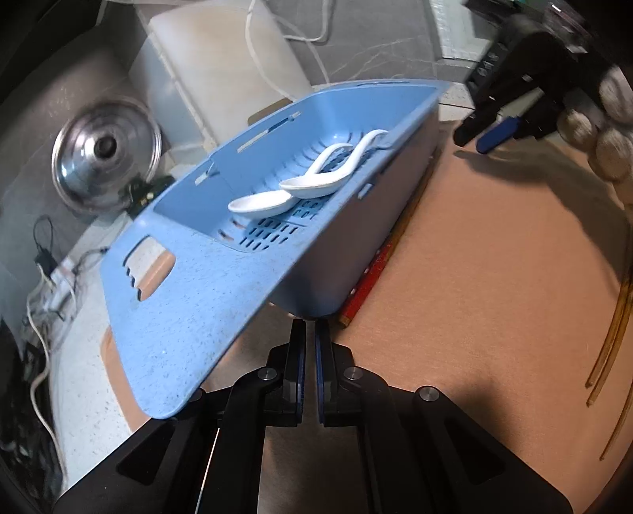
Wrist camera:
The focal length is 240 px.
<question>does the point at (465,229) sit further than 8.1 cm away from the lens
True or false?</question>
<answer>true</answer>
<question>Estimate the camera's range to the point at (341,70). Measure in centimetres.</question>
<answer>41.3 cm</answer>
<question>whats closer to the camera the point at (279,211) or the point at (396,301)</question>
<answer>the point at (396,301)</answer>
<question>Which is the more distant of the point at (281,271) and the point at (455,291)?</question>
<answer>the point at (455,291)</answer>
<question>What distance separates the point at (445,134) from the camera in centimetres?</question>
<answer>24.3 cm</answer>
